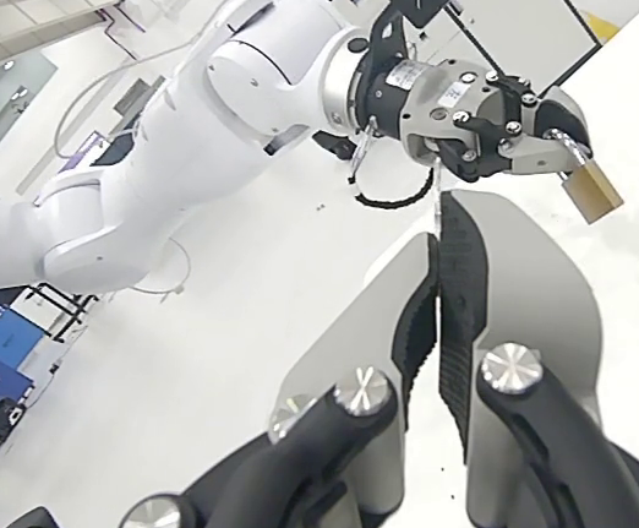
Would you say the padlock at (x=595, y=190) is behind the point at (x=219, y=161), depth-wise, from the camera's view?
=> Nope.
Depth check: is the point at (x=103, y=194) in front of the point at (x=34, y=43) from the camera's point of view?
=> Yep.
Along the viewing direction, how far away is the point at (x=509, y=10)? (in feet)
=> Around 6.3 feet.
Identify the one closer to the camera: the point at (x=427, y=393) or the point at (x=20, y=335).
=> The point at (x=427, y=393).
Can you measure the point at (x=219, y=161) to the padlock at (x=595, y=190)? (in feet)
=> Around 0.9 feet.
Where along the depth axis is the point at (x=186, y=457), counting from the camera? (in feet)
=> Around 9.1 feet.
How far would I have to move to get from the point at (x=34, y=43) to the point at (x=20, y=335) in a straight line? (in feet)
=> Around 9.3 feet.
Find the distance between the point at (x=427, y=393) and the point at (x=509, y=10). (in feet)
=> Around 6.0 feet.
